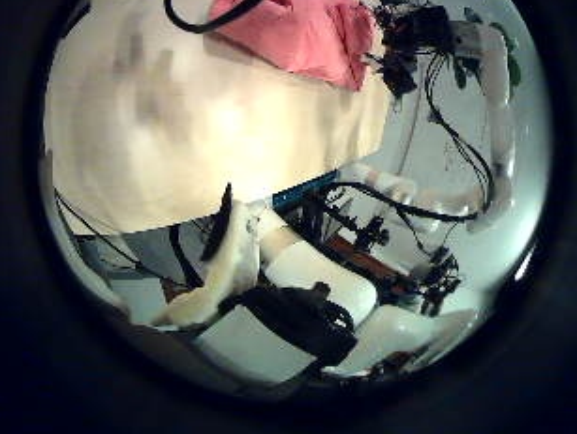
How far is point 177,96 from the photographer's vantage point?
98 mm

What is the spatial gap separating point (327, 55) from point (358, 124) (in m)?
0.314

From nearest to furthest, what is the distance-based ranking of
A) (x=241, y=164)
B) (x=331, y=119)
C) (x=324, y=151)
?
(x=241, y=164)
(x=331, y=119)
(x=324, y=151)

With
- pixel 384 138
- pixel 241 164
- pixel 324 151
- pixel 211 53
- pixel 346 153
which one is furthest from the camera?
pixel 384 138

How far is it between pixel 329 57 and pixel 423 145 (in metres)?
1.207

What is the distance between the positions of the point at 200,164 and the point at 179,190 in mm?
53

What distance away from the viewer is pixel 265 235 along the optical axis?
265 mm

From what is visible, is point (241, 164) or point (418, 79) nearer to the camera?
point (241, 164)

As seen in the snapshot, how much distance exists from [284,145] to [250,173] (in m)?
0.085

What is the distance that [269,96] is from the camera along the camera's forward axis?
0.162 meters

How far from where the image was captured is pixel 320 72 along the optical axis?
146mm

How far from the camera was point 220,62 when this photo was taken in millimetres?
91

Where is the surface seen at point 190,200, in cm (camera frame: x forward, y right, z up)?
(20.8, -15.4, 1.2)

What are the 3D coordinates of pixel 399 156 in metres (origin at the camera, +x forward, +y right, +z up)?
(0.951, 0.959, 0.403)

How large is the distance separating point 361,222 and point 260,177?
1548mm

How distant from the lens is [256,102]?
0.518ft

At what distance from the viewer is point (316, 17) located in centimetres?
6.4

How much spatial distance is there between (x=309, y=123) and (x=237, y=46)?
205 mm

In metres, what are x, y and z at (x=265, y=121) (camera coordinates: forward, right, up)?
(0.190, -0.039, 0.147)

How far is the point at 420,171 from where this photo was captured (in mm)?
903

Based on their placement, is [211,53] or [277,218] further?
[277,218]

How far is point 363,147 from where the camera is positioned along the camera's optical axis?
0.525 meters
